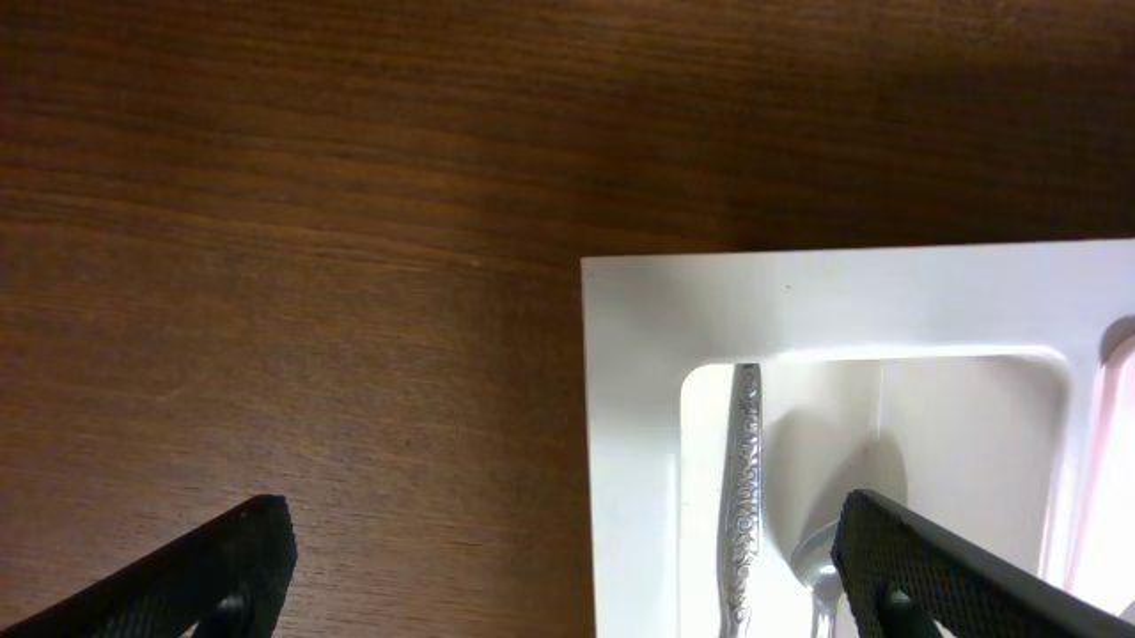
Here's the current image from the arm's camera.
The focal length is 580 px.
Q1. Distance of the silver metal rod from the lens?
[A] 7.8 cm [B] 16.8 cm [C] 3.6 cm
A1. B

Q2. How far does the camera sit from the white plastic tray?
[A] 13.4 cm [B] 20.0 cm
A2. A

